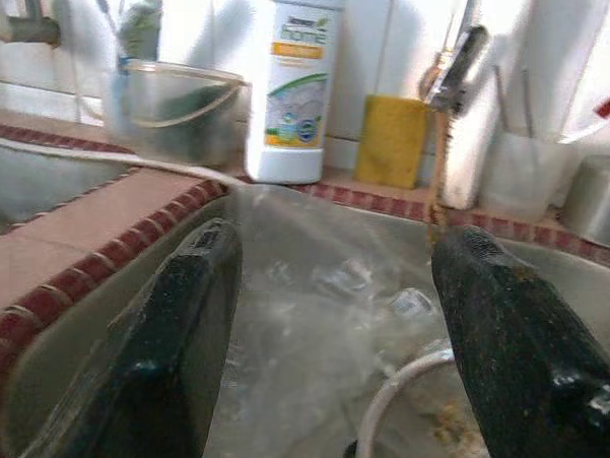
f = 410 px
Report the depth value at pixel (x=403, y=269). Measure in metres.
about 0.397 m
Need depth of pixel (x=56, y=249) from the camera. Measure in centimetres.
about 25.6 cm
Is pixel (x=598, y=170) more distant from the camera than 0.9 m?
no
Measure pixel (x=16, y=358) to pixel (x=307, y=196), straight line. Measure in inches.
about 10.4 in
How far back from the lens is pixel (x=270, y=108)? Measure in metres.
about 0.371 m
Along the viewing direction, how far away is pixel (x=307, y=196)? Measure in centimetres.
about 39.5 cm
